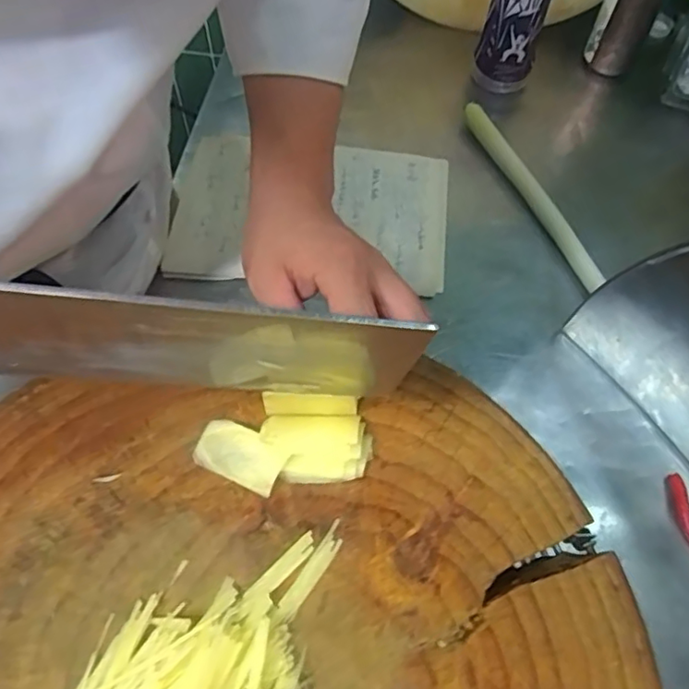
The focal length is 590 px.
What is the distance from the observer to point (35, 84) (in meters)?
0.25

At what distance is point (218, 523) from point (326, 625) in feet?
0.25

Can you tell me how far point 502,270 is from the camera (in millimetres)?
569

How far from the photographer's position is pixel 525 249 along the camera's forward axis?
1.889ft

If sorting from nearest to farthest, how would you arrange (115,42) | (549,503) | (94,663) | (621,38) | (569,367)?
(115,42) → (94,663) → (549,503) → (569,367) → (621,38)

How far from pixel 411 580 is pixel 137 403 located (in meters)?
0.18

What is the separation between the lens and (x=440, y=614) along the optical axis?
12.09 inches

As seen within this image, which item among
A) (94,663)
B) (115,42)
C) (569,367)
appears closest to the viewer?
(115,42)

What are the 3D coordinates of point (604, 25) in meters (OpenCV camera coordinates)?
(0.301, -0.369, 0.645)

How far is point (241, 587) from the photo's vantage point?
1.027 ft

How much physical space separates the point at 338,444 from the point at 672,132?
611 millimetres

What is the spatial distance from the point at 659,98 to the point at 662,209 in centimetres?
15.7

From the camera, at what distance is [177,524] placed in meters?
0.33

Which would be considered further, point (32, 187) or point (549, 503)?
point (549, 503)

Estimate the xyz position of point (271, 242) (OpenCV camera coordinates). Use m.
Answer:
(-0.041, -0.058, 0.333)

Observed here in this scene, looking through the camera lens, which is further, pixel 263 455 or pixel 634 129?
pixel 634 129

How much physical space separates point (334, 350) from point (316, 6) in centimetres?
21.6

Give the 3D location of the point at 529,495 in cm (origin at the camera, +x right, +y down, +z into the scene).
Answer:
(10.5, 8.5, 33.3)

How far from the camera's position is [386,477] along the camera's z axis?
1.109ft

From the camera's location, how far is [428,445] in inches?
13.66

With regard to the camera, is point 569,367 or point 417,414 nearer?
point 417,414

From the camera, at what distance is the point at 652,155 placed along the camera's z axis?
2.199ft

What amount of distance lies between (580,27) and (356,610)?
0.69 metres
